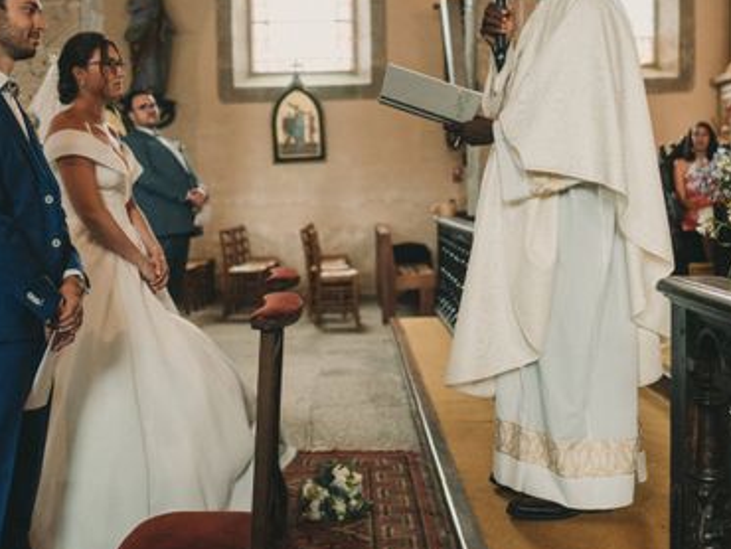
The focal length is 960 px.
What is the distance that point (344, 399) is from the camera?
553cm

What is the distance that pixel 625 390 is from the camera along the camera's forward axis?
2760 mm

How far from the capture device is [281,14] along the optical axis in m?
10.9

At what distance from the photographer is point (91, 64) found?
10.4 feet

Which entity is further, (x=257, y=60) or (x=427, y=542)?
(x=257, y=60)

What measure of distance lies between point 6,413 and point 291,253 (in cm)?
857

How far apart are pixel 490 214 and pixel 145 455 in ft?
4.30

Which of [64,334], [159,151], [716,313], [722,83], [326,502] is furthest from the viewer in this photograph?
[722,83]

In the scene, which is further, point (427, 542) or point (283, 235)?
point (283, 235)

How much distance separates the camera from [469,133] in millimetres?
2982

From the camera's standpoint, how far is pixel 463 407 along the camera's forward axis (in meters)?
4.47

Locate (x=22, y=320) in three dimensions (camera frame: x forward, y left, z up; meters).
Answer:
(2.19, 0.79, -0.11)

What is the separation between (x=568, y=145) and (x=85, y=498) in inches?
69.8

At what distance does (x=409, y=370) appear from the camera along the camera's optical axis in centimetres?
546

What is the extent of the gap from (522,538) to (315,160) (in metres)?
8.16

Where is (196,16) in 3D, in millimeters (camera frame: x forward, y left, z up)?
(10421, 1860, 2838)

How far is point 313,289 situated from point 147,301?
5252 millimetres

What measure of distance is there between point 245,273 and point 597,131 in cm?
658

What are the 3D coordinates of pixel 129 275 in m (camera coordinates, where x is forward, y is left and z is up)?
(3.28, 0.81, 0.00)

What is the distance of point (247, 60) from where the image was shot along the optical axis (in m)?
10.8

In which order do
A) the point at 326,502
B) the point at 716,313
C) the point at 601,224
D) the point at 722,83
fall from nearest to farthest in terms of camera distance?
1. the point at 716,313
2. the point at 601,224
3. the point at 326,502
4. the point at 722,83

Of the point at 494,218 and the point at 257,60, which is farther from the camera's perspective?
the point at 257,60

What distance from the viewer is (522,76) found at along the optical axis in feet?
9.04
